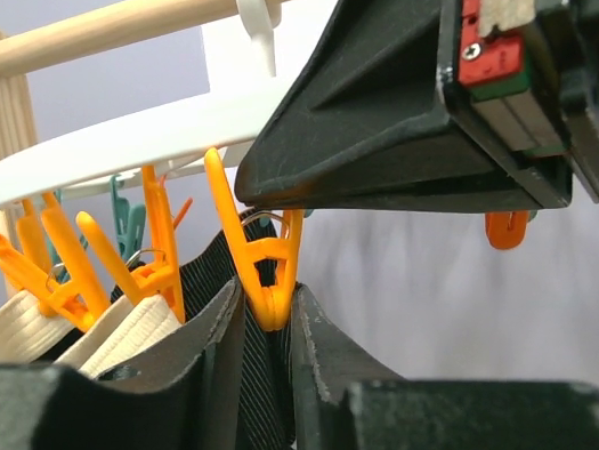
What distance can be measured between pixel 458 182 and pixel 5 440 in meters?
0.101

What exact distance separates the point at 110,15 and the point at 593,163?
33.2cm

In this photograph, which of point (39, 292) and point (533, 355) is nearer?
point (39, 292)

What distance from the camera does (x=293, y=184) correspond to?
0.114 metres

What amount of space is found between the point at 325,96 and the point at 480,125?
0.050m

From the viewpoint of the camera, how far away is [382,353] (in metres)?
0.513

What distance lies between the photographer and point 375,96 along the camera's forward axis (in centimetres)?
10.3

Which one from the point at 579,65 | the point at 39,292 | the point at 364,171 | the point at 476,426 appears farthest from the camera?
the point at 39,292

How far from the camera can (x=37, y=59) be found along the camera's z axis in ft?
1.166

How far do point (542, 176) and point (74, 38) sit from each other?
1.165 ft

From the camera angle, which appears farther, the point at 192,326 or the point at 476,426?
the point at 192,326

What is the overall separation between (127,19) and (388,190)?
287 mm

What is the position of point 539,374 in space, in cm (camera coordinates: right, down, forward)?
(22.7, 14.1, 42.1)

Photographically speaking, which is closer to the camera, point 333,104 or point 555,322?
point 333,104

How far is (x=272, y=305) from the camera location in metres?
0.134

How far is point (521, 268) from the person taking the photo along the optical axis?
0.417m

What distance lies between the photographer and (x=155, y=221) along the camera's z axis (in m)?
0.164

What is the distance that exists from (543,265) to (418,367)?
0.173 meters

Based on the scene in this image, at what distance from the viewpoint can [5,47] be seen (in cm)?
35.4

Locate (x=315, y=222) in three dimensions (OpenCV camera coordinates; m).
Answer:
(0.019, -0.003, 0.534)

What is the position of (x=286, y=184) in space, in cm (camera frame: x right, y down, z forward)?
(-0.3, -1.0, 11.7)

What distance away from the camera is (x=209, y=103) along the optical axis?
131 mm

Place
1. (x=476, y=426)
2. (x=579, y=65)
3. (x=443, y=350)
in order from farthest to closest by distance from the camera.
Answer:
(x=443, y=350)
(x=579, y=65)
(x=476, y=426)
